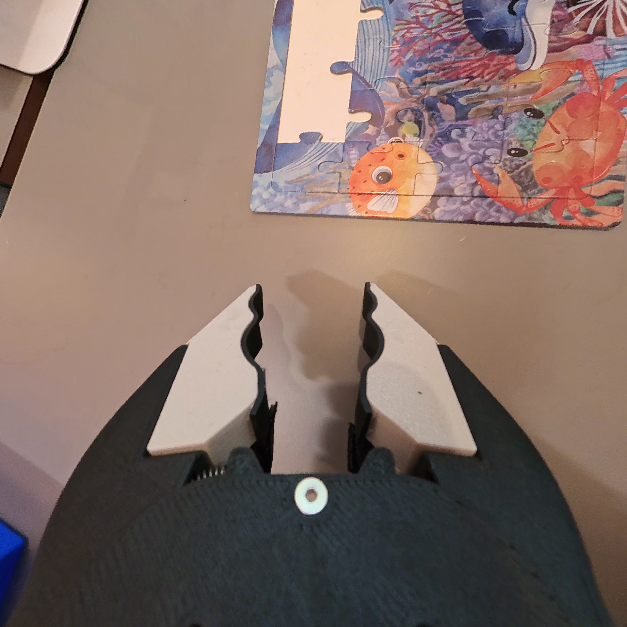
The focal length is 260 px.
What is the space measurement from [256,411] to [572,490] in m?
0.187

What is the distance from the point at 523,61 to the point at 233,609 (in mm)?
262

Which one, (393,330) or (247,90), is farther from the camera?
(247,90)

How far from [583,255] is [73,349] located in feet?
1.149

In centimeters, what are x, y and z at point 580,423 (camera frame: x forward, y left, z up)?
(14.4, -14.7, -6.0)

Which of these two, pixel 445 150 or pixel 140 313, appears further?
pixel 140 313

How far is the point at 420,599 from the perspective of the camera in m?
0.038

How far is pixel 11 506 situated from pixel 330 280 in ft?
1.022

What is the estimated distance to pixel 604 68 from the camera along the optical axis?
5.83 inches

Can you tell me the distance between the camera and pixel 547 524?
0.160 feet

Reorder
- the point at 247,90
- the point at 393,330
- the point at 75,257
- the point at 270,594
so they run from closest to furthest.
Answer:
1. the point at 270,594
2. the point at 393,330
3. the point at 247,90
4. the point at 75,257

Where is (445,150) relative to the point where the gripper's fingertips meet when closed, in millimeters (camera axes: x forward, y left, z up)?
(10, -81, 85)

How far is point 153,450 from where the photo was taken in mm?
60

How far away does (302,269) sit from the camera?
17.6cm

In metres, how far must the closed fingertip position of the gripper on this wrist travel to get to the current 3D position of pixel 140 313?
0.138

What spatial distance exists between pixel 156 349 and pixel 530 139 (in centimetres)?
27.7

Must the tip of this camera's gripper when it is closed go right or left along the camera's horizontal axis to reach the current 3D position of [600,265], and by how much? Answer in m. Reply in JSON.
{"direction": "right", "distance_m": 0.160}

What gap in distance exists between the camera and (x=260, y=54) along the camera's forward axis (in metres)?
0.187

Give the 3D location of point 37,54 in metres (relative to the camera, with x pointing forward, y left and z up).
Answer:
(0.218, 0.229, 0.215)

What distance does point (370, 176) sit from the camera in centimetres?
17.0

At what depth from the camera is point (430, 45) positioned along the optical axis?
0.165 m

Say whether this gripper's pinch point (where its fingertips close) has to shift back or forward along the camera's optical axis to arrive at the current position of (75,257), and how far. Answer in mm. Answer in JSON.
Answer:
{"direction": "forward", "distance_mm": 57}

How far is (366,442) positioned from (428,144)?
187mm

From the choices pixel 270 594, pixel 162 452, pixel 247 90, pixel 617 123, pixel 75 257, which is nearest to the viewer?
pixel 270 594

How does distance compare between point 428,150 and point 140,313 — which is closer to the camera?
point 428,150

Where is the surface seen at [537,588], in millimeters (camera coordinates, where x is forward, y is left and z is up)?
(39, -33, -41)

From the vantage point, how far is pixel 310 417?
17.2 centimetres
